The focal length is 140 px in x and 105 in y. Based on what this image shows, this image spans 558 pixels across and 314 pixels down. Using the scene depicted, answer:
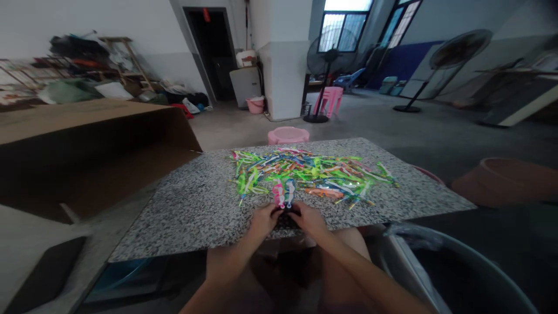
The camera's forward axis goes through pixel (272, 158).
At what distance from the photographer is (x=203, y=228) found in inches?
16.76

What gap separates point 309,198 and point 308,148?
40.5 cm

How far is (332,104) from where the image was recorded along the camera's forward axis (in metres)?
2.31

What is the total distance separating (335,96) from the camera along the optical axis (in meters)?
2.23

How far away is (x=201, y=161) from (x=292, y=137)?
683 mm

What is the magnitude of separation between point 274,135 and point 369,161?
68.3 centimetres

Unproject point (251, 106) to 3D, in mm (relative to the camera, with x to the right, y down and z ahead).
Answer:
(-400, -1336, 2670)

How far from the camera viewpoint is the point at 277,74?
1.86 meters

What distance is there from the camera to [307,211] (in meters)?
0.36

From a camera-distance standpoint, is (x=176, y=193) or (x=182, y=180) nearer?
(x=176, y=193)

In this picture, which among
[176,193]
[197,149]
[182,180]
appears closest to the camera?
[176,193]

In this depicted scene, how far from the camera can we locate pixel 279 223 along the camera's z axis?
1.423ft

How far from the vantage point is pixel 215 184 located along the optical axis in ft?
1.92

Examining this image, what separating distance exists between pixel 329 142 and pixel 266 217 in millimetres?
709

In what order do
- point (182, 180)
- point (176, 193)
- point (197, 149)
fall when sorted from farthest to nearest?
point (197, 149) > point (182, 180) > point (176, 193)

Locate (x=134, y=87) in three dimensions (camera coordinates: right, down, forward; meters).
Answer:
(-1.926, -1.322, 1.923)

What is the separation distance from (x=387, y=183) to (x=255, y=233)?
1.847 feet

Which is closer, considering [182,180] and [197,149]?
[182,180]

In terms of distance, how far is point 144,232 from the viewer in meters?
0.42

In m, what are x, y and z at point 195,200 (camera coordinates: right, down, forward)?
(-0.290, 0.205, 0.519)

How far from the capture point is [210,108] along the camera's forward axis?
3.25m

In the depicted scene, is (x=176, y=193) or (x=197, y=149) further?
(x=197, y=149)

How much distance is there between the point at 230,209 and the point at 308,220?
27.5cm
